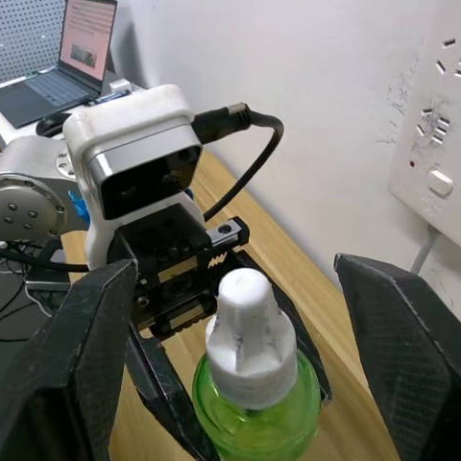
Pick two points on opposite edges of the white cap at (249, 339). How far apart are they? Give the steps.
Actual size ~ 2.6 cm
Edges: (206, 339), (295, 339)
Size in the image = 295 - 206 = 89 px
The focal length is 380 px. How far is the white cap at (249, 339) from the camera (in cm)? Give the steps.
Distance = focal length * actual size / size in the image = 380 * 2.6 / 89 = 11.1 cm
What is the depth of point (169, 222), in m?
0.180
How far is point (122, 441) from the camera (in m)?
0.337
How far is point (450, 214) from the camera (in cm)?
25.1
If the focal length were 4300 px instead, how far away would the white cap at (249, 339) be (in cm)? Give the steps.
Distance = focal length * actual size / size in the image = 4300 * 2.6 / 89 = 125.6 cm
